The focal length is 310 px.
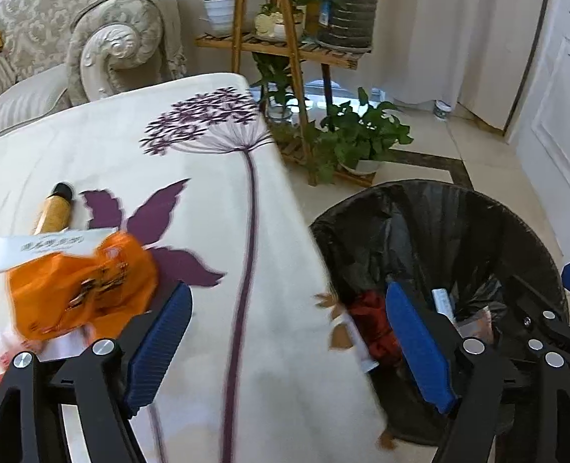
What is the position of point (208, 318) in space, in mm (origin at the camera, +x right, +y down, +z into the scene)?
(-38, 43, 145)

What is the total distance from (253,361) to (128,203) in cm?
14.1

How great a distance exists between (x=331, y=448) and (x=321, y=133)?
35.36 inches

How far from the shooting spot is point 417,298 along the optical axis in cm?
9.8

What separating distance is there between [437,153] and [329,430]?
139.8 cm

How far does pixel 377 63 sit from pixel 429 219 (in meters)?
1.34

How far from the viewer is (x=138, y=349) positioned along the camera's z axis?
0.08m

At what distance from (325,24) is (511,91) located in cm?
114.4

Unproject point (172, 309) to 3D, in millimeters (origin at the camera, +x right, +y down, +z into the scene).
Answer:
(-39, 27, 100)

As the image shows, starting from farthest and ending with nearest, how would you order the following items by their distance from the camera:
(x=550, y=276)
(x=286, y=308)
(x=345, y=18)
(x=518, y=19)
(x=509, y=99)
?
(x=509, y=99) > (x=518, y=19) > (x=345, y=18) > (x=550, y=276) > (x=286, y=308)

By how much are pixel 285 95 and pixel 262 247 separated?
920mm

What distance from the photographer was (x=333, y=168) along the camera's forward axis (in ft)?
3.07

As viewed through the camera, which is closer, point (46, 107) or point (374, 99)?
point (46, 107)

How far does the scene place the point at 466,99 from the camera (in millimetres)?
1361

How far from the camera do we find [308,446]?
0.11m

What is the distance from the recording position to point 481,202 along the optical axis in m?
0.30

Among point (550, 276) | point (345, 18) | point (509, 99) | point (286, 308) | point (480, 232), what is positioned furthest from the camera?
point (509, 99)

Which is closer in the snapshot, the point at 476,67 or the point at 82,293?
the point at 82,293

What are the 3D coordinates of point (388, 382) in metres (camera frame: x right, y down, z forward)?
(0.091, 0.136, 0.241)

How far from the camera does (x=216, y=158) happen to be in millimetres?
224

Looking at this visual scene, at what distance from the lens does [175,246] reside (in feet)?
0.57

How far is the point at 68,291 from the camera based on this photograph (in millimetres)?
107

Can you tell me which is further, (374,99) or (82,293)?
(374,99)
